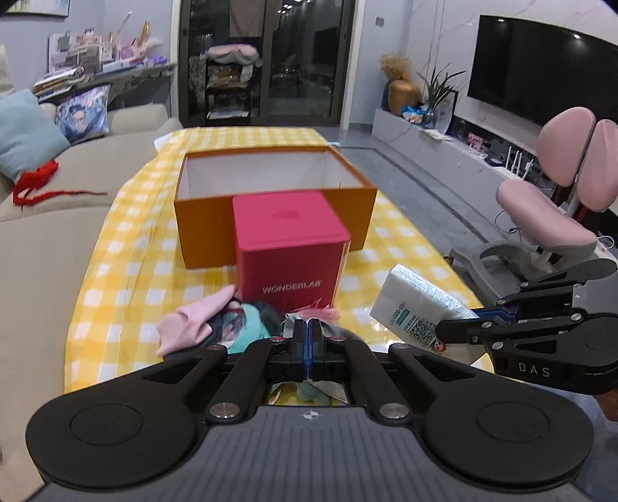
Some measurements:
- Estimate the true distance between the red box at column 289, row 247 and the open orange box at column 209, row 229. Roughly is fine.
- 15cm
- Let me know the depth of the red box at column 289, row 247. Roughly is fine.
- 29cm
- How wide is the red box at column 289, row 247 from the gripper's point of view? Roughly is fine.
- 12cm
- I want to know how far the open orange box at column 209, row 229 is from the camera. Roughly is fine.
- 37cm
